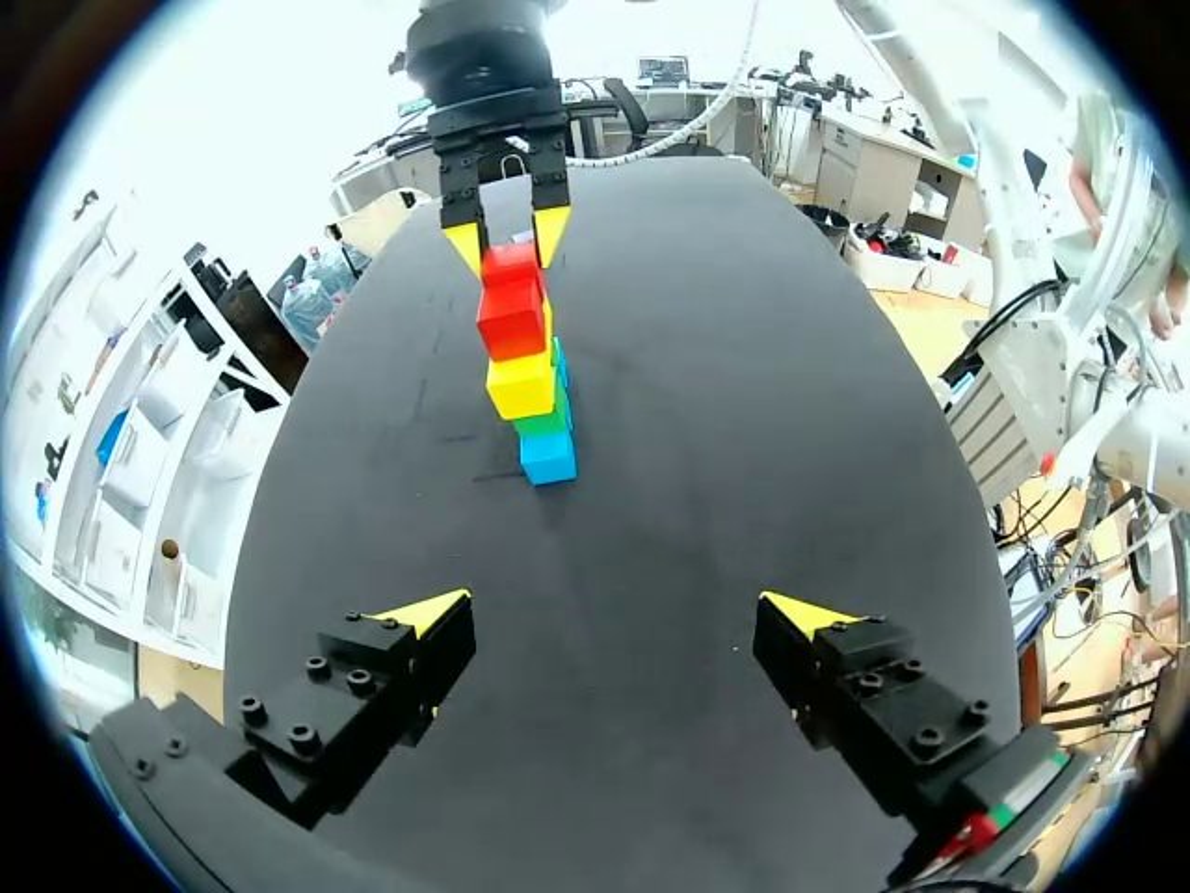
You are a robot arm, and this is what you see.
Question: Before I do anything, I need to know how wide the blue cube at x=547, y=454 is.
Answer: 3.4cm

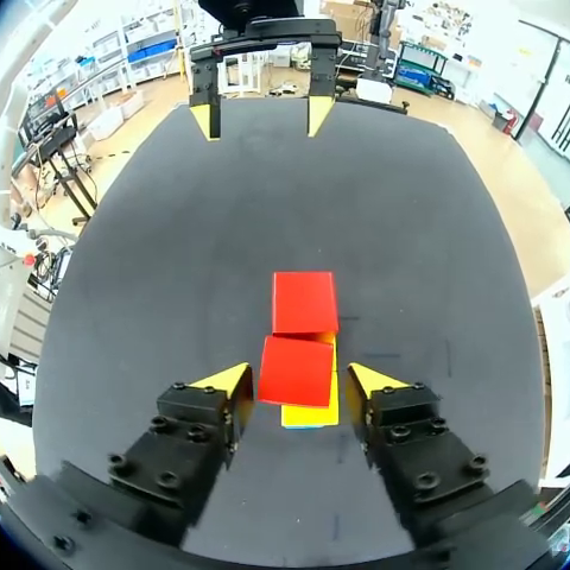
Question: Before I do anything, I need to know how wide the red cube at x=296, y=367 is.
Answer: 3.0cm

